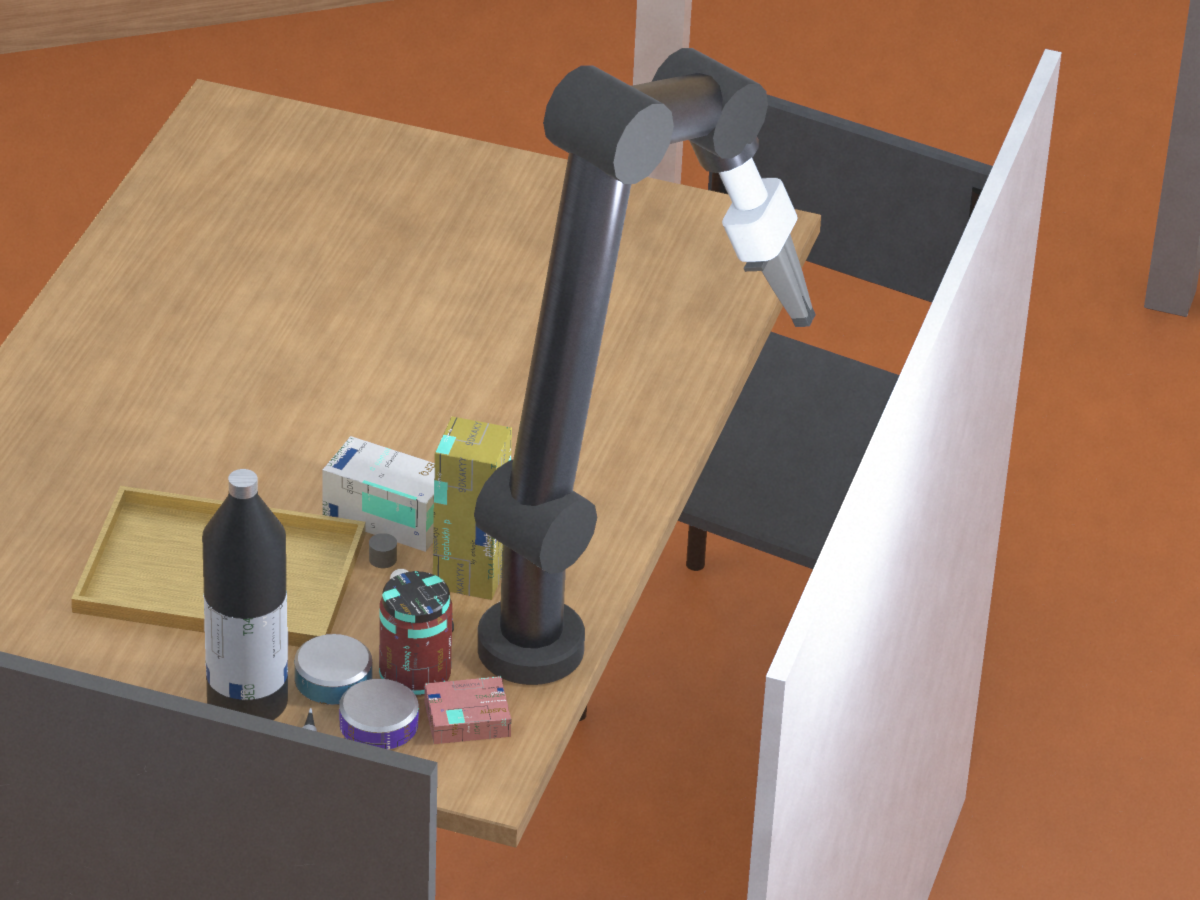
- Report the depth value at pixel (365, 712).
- approx. 4.43 m
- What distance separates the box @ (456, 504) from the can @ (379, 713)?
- approx. 0.27 m
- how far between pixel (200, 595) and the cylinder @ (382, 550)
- approx. 0.21 m
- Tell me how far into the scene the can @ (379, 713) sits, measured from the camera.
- approx. 4.43 m
